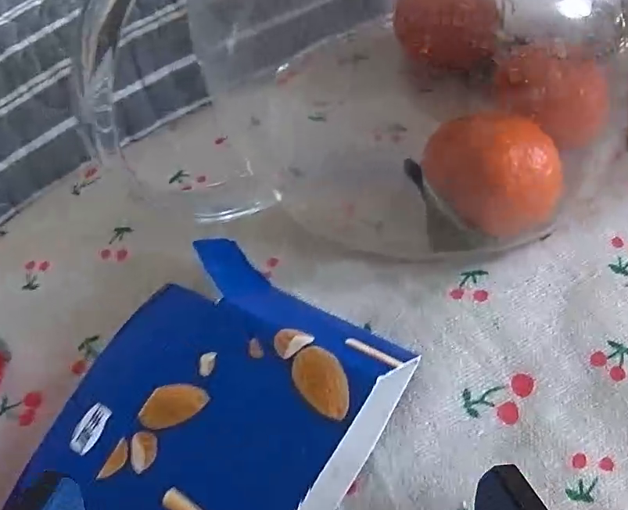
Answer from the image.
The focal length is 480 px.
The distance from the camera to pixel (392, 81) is 12.5 cm.
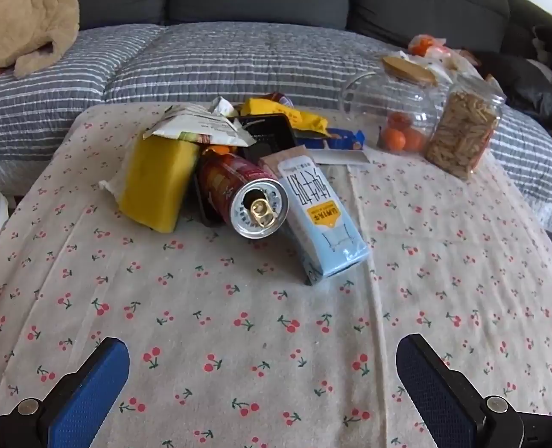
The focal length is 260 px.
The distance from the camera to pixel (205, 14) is 77.6 cm.
